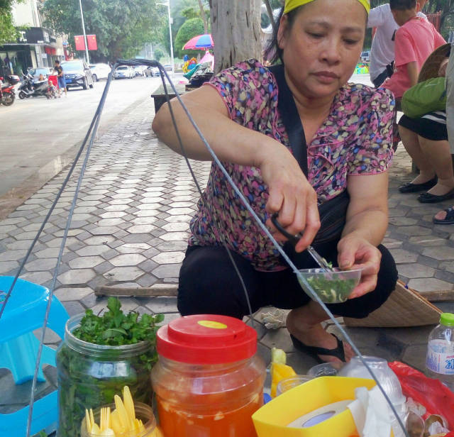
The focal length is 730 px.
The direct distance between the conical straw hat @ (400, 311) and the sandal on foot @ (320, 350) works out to 0.7 feet.
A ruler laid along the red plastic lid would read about 0.4 feet.
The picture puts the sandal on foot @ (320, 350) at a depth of 5.1 feet.
